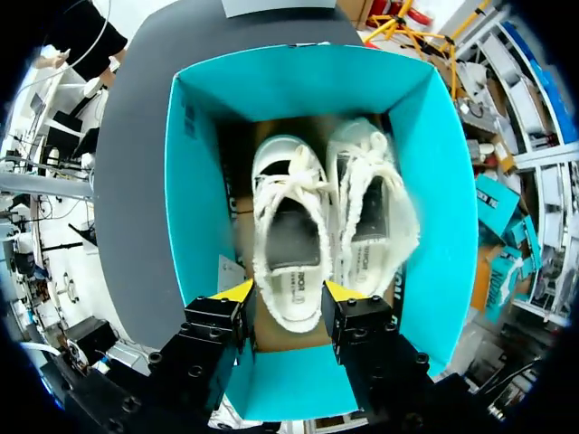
[INFO] the spot at pixel [383, 115] depth estimate (m): 0.256
[INFO] camera-to-spot at pixel [370, 135] distance (m): 0.209
[INFO] farther from viewpoint the teal shoebox at [195, 209] vs the spot at pixel [377, 105]: spot at pixel [377, 105]
[INFO] the spot at pixel [372, 263] camera range (m): 0.247
[INFO] lens-to-spot at pixel [289, 177] distance (m): 0.202
[INFO] the spot at pixel [255, 74] distance from lens (m): 0.154
